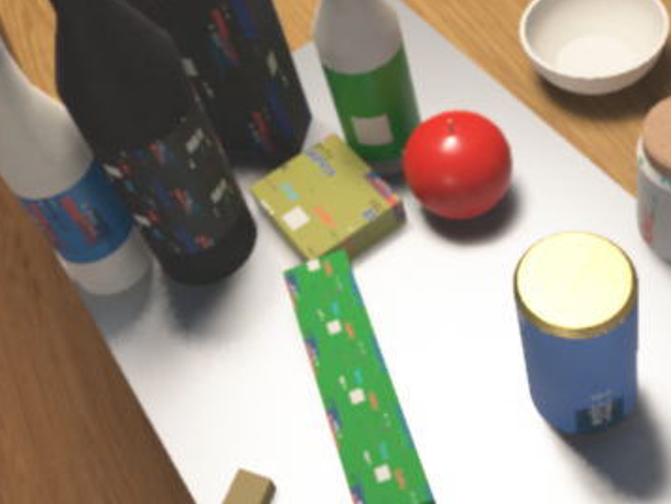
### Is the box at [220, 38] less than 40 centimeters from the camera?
Nope.

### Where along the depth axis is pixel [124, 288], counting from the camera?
76.3 centimeters.

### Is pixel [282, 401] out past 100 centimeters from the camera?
Nope.

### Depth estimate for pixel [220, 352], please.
71.5 centimeters.

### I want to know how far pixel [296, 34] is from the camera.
88.3 centimeters.

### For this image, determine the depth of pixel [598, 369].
55.9 centimeters.

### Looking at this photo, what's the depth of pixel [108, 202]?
70.6 centimeters.

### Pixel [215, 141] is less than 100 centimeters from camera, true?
Yep.

